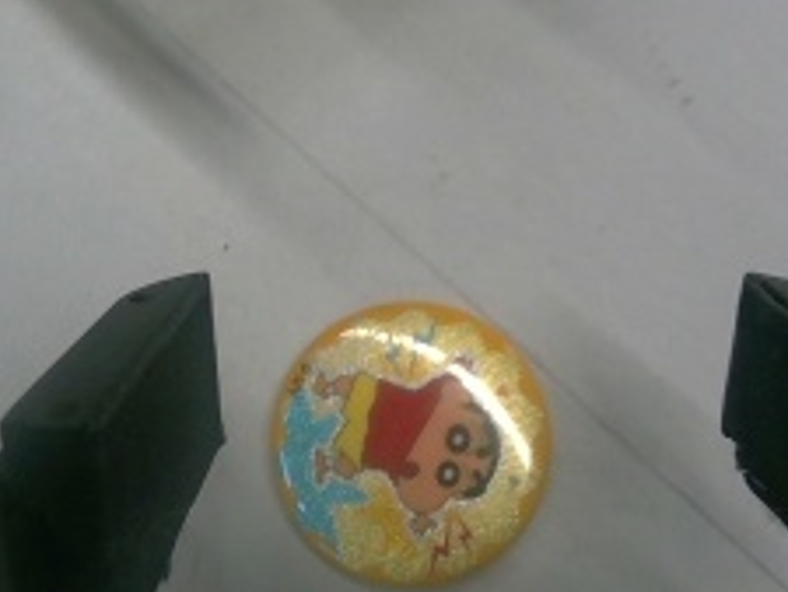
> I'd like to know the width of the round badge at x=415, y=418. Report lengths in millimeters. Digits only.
43
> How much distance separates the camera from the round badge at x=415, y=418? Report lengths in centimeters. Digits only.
12.1
